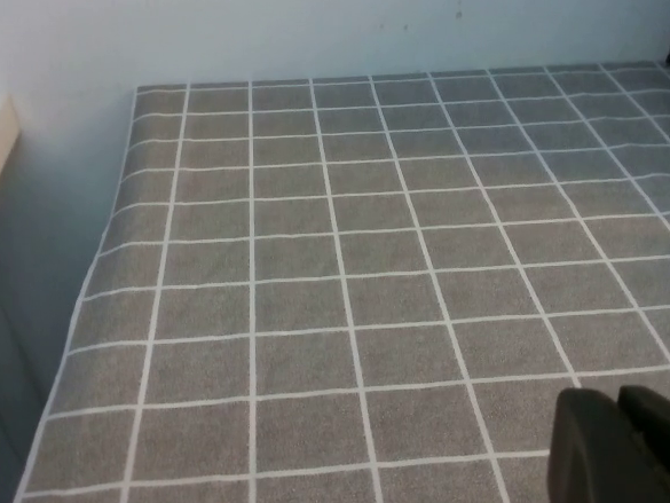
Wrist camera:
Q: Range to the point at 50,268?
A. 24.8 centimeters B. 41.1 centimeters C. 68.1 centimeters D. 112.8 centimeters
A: C
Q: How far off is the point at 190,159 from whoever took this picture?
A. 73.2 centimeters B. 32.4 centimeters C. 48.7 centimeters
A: C
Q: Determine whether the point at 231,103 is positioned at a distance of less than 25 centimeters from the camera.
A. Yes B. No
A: B
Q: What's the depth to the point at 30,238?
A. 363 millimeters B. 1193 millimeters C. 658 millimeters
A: C
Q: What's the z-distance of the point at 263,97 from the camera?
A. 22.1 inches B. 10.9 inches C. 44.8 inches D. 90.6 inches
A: A
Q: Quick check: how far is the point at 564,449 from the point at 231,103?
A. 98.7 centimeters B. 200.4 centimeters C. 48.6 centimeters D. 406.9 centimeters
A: C
